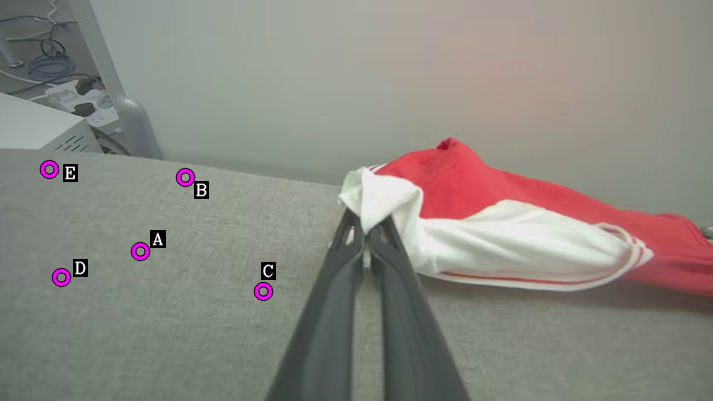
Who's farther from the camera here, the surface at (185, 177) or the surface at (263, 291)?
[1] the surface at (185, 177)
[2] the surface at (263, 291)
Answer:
1
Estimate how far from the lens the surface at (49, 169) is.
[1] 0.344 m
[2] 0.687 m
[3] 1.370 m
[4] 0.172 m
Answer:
4
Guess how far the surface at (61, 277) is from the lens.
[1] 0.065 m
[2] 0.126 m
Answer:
2
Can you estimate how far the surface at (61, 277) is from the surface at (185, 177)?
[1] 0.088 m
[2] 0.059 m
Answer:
1
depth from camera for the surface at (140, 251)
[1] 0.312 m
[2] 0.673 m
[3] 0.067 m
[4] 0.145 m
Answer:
4
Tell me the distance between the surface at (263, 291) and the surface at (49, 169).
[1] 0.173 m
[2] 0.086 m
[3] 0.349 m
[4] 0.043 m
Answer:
1
